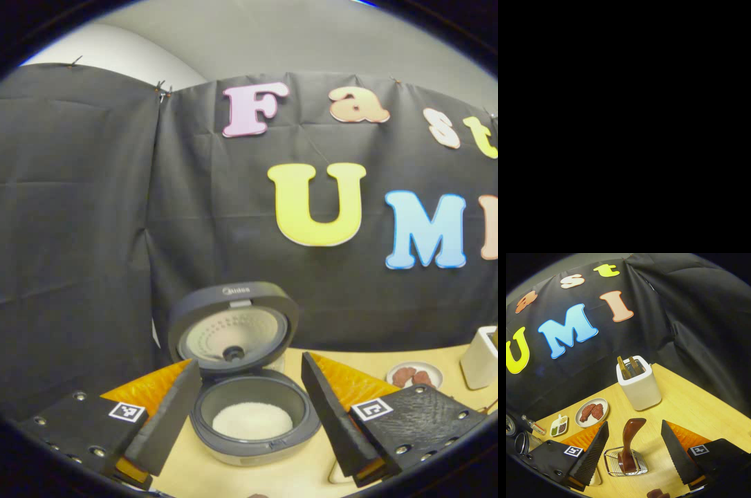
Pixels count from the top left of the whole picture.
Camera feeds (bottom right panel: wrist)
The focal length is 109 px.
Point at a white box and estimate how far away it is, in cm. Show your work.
Location: (639, 384)
Edge pixels: (623, 390), (654, 376)
Apparent size = √((654 − 623)² + (390 − 376)²) = 34 px
Real size ≈ 11.2 cm
Distance = focal length × real size / apparent size = 109 × 11.2 / 34 = 35.9 cm
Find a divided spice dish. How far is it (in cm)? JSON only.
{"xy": [559, 425], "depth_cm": 46.4}
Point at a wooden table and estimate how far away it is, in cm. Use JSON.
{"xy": [704, 413], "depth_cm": 28.1}
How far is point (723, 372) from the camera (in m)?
0.558
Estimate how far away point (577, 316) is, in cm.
54.8
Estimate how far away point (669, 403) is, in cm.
38.2
